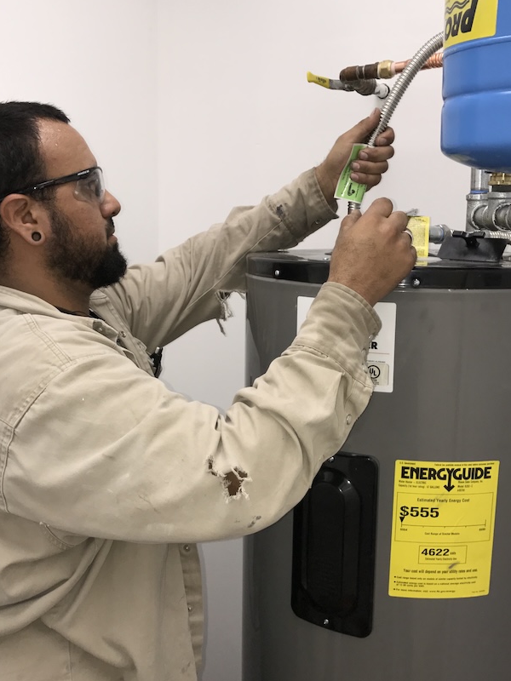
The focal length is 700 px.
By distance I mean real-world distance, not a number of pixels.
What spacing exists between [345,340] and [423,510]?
219 millimetres

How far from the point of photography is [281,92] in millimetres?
1387

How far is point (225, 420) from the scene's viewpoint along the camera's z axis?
77 cm

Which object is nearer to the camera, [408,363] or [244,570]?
[408,363]

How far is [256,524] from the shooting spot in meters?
0.73

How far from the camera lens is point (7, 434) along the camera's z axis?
0.75 metres

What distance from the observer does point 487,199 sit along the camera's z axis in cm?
87

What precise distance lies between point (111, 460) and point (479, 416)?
40 cm

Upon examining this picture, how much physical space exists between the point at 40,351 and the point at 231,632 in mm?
1131

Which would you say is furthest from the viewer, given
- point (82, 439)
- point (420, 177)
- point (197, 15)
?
point (197, 15)

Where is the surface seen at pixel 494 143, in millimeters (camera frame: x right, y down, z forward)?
(239, -197, 693)

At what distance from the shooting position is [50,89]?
133cm

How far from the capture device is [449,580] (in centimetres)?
79

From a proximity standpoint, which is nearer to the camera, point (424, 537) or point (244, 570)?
point (424, 537)

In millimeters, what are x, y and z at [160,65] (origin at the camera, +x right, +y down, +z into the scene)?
(-211, -614, 1560)

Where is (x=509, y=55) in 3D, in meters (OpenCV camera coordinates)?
(0.25, -0.28, 0.67)

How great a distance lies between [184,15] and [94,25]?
0.69 ft

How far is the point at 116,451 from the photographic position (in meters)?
0.71

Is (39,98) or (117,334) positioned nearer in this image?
(117,334)

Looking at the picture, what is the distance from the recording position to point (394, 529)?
79 cm

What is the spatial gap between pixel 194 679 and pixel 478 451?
0.51 metres

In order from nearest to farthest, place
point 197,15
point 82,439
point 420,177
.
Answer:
point 82,439 < point 420,177 < point 197,15

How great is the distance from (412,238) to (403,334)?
0.15 metres
